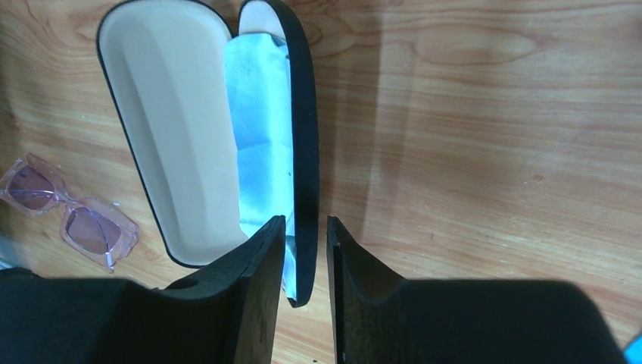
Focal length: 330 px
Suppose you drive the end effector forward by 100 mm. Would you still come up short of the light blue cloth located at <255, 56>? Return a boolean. False
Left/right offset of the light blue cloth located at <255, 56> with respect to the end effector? 22 mm left.
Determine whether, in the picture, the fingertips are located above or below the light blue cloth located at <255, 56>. Below.
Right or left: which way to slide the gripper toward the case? Left.
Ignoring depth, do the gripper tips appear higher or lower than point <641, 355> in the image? Higher.
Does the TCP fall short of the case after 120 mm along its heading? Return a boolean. False
